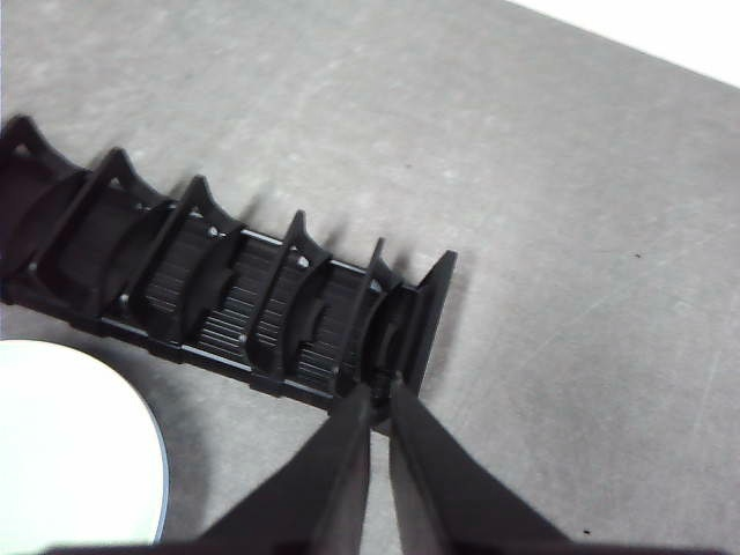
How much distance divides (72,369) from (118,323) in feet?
0.154

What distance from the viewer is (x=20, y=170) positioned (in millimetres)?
396

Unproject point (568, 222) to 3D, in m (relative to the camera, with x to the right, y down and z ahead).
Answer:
(0.174, -0.049, 0.482)

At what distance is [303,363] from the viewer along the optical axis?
371 mm

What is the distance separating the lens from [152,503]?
329 millimetres

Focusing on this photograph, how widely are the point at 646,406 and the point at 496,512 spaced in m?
0.401

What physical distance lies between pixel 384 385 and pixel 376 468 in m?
0.057

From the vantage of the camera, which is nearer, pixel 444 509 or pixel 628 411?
pixel 444 509

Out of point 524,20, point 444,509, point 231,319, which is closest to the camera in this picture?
point 444,509

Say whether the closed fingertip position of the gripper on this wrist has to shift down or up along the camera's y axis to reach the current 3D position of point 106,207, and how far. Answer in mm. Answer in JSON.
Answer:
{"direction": "up", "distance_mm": 77}

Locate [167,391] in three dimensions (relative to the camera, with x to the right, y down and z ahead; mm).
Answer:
(-148, 81, 364)

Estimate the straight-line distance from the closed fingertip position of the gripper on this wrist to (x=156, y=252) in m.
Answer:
0.260

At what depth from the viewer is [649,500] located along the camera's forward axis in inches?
14.99

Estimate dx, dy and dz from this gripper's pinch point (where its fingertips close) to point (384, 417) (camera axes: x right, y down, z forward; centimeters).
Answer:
(0.3, 6.6, 22.8)

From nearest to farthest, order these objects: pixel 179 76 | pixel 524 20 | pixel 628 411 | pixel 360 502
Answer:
pixel 360 502
pixel 628 411
pixel 179 76
pixel 524 20

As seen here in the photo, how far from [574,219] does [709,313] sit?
0.141 meters

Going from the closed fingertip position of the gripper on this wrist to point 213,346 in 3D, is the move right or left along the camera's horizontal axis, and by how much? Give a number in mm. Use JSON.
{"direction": "left", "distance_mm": 115}

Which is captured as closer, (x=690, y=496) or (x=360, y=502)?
(x=360, y=502)

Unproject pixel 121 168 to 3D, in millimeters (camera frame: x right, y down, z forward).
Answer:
(-179, -75, 364)

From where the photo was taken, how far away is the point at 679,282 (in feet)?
1.544

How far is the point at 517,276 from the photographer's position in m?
0.449

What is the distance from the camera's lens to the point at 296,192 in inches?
17.78

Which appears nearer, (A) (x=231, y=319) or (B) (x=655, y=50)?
(A) (x=231, y=319)

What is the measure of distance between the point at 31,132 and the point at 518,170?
41.6cm

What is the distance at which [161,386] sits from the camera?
365 millimetres

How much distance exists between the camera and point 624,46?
609mm

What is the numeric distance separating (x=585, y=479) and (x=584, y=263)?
0.183 meters
